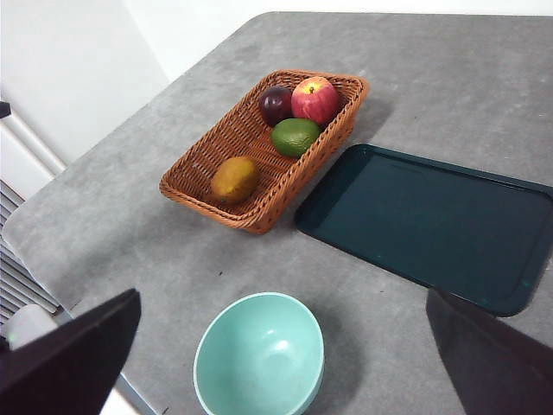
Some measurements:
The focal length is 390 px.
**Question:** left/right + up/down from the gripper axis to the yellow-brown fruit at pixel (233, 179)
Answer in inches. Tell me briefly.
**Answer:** You'd move 2.6 inches left and 3.1 inches down.

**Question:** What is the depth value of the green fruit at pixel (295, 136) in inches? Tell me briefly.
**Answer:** 20.5 inches.

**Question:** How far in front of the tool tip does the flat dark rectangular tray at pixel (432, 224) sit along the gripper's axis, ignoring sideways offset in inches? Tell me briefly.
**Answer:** Around 11.5 inches to go.

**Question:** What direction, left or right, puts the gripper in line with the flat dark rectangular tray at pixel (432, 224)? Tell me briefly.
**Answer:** Right, that's it.

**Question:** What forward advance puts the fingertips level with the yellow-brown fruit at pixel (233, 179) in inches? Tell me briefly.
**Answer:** Still 15.1 inches.

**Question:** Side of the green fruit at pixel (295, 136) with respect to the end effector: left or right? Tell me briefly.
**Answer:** Right, as far as I can tell.

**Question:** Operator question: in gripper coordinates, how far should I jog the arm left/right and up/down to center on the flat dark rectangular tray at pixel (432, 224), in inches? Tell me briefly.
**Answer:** The gripper should go 6.5 inches right and 4.1 inches down.

